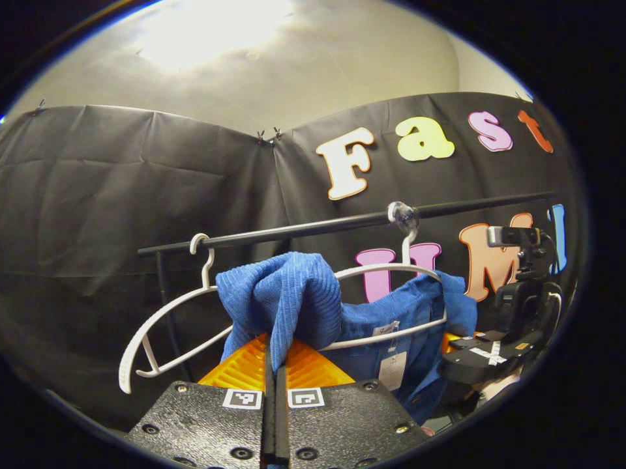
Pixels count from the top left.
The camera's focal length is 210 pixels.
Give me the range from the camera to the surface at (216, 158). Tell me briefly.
Looks like 27.0 in.
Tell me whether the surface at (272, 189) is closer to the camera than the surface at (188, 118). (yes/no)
no
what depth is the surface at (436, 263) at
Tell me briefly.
Roughly 23.5 in.
